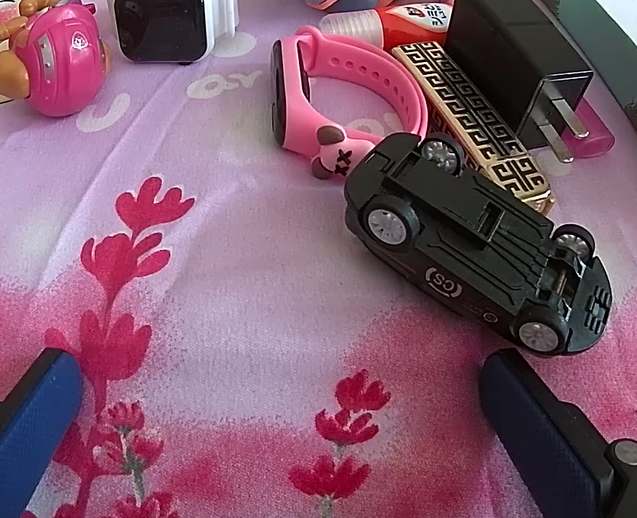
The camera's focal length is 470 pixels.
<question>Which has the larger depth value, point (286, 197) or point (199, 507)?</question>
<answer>Point (286, 197)</answer>
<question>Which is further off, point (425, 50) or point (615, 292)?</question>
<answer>Point (425, 50)</answer>
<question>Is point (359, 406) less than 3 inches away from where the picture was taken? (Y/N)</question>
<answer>N</answer>
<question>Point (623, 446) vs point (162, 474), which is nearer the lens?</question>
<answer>Point (623, 446)</answer>
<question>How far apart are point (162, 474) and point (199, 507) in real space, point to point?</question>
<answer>0.4 inches</answer>
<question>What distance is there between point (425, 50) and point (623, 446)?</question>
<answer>5.8 inches</answer>
